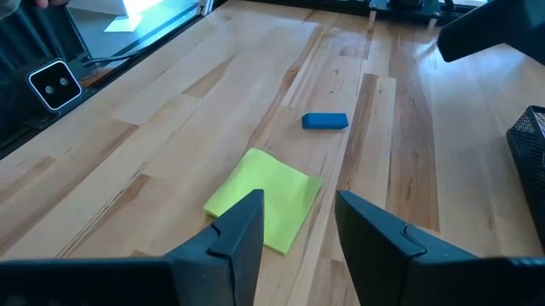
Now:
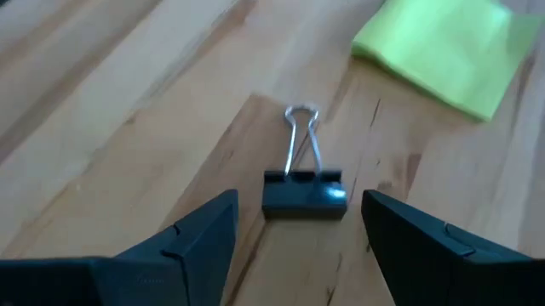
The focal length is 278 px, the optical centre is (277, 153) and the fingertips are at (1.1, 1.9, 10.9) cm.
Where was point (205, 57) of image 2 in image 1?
[104, 225]
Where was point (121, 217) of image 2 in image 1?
out of view
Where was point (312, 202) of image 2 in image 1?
out of view
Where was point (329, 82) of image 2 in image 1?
[188, 237]
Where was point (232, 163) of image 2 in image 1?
out of view
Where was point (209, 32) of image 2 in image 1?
[110, 205]
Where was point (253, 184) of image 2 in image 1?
out of view
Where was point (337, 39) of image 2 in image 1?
[194, 207]
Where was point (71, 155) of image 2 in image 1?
out of view
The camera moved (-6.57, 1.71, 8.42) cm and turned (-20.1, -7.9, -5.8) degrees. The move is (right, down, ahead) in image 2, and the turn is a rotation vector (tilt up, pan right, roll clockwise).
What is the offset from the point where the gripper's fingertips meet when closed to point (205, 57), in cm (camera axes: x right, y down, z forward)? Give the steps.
In image 1: (104, 225)
Lens distortion: small
With the camera's turn undone = (104, 225) rotated by (20.1, 7.9, 5.8) degrees = (155, 110)
Disparity in y = 110 - 57 = 53 px
Pixels from centre = 110 - 153 = -43 px
Depth = (focal length · move down - pixels from centre · move ahead) / disparity = (278 · 1.71 - (-43) · 8.42) / 53 = (475.38 - (-362.06)) / 53 = 837.44 / 53 = 15.8 cm
Right of the camera = (x - centre x) · depth / focal length = (205 - 277) · 15.8 / 278 = -4.1 cm
Down from the camera = (y - centre y) · depth / focal length = (57 - 153) · 15.8 / 278 = -5.5 cm
From the fingertips = (right, down, depth) - fingertips = (-4.1, -5.5, 15.8) - (1.1, 1.9, 10.9) = (-5.2, -7.4, 4.9) cm
Between the fingers? no
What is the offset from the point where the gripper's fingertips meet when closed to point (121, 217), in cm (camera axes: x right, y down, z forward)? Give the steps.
In image 1: out of view, so can't triangulate
Depth ≈ 11.7 cm
Right of the camera = (x - centre x) · depth / focal length = (121 - 277) · 11.7 / 278 = -6.6 cm
Down from the camera = (y - centre y) · depth / focal length = (217 - 153) · 11.7 / 278 = 2.7 cm
From the fingertips = (right, down, depth) - fingertips = (-6.6, 2.7, 11.7) - (1.1, 1.9, 10.9) = (-7.7, 0.8, 0.8) cm
Between the fingers? no
